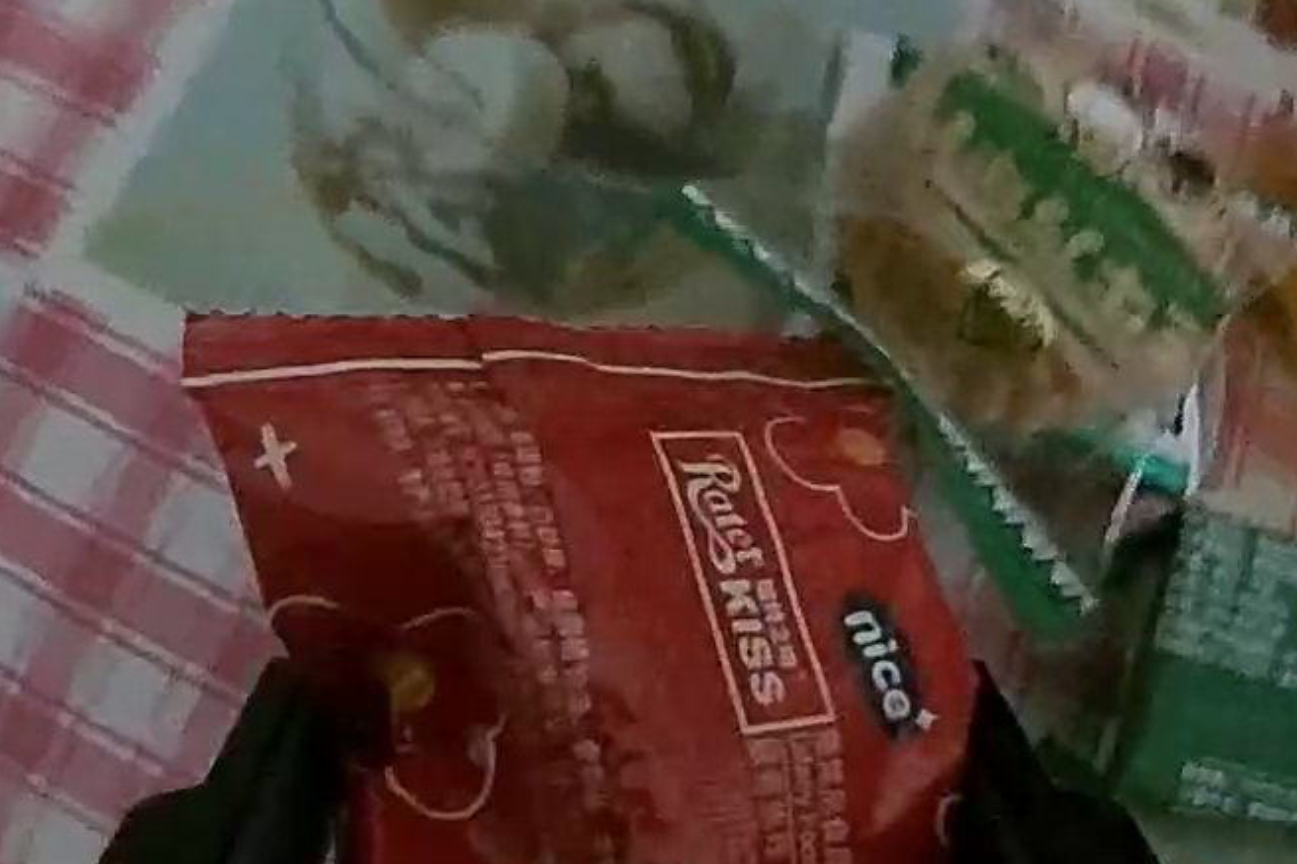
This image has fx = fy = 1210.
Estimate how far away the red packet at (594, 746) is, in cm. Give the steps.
Real span ≈ 5.1 cm
Endpoints: (353, 764), (965, 719)
Span in the image = sqrt((965 - 353)^2 + (764 - 719)^2) = 614 px
Distance from the camera = focal length * real span / span in the image = 1210 * 5.1 / 614 = 10.1 cm
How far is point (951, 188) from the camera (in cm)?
13.4
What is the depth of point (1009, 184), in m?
0.14
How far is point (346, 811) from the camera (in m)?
0.10
